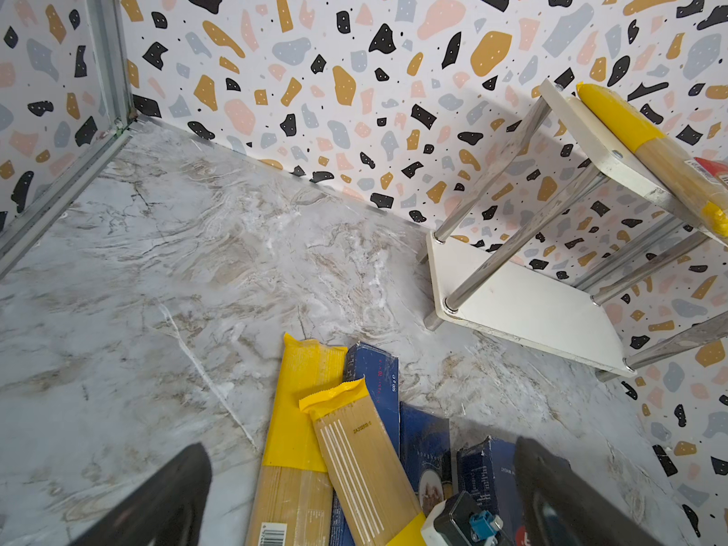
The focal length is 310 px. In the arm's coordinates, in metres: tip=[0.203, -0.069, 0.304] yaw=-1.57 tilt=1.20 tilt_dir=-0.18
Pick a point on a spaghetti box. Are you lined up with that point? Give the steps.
Spaghetti box: pixel (425, 431)
Going straight down, the gripper lands at: (240, 524)
Error right in the picture ≈ 0.212 m
Error up in the picture ≈ 0.097 m
Picture right, in the arm's axes = (cos(yaw), sin(yaw)) = (cos(-1.57), sin(-1.57)) = (0.001, -1.000)
Picture up, in the arm's axes = (-sin(yaw), cos(yaw)) = (1.000, 0.001)
Move = error right × picture right + error up × picture up = 0.212 × (0.001, -1.000) + 0.097 × (1.000, 0.001) = (0.097, -0.212) m
Target = tip + move = (0.203, -0.069) + (0.097, -0.212) = (0.300, -0.281) m
Length of the move = √(0.097² + (-0.212)²) = 0.233 m
Lined up (within 0.02 m)? 0.233 ≥ 0.02, so no
